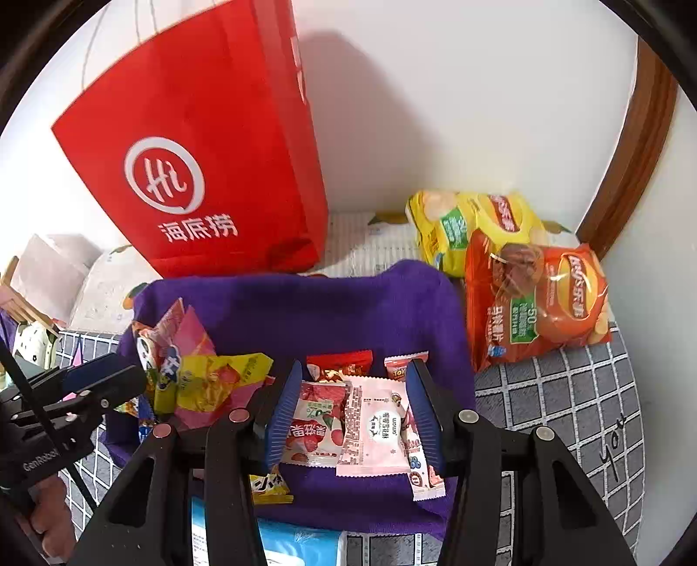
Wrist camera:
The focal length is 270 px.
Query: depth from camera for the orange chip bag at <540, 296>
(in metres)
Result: The camera is 0.194 metres from the orange chip bag at <540, 296>.
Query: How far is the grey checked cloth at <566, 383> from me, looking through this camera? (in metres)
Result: Somewhere near 0.198 metres.
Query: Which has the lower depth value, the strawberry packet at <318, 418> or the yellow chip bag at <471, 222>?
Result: The strawberry packet is in front.
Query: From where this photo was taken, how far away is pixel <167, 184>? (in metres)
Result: I'd say 0.170 metres.
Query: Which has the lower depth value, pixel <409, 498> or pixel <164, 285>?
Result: Pixel <409, 498> is closer.
